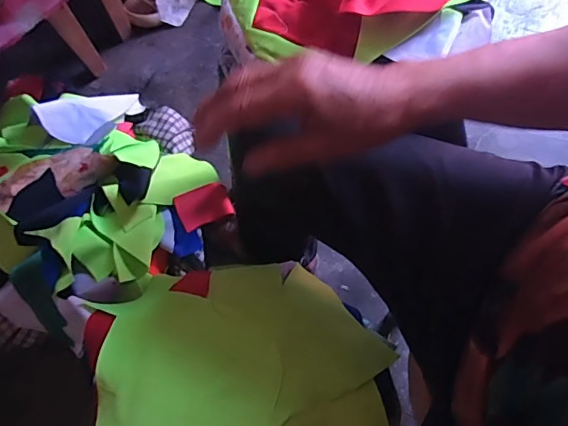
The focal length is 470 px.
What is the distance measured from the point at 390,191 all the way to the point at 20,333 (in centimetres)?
67.4

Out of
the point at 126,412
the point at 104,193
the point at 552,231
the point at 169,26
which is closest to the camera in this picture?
the point at 552,231

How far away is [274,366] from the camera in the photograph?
0.502m

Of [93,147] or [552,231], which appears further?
[93,147]

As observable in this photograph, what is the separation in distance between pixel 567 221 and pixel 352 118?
0.216m

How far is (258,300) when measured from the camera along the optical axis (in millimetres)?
532

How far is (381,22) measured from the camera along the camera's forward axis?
436mm

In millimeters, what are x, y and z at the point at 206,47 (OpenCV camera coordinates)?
(-170, -364, 1055)

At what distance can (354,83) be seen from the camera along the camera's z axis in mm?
302

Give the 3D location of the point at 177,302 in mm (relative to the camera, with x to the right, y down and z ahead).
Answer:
(-117, 99, 530)

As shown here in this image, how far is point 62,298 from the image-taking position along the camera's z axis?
0.721m

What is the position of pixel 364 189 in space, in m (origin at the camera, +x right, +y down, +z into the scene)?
(0.073, -0.021, 0.427)

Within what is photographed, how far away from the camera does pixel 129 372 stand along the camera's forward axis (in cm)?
49.6

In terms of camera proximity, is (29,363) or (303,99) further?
(29,363)

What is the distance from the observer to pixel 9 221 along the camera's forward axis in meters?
0.753

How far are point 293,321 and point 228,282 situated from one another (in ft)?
0.294

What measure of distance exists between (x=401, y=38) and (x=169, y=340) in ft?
1.248

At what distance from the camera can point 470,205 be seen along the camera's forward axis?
0.413 meters

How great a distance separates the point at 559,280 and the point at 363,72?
0.206 metres

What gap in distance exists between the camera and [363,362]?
512 mm

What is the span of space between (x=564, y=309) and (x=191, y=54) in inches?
36.95

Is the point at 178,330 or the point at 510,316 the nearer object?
the point at 510,316

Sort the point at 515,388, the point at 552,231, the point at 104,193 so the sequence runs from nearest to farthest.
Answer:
the point at 515,388 → the point at 552,231 → the point at 104,193
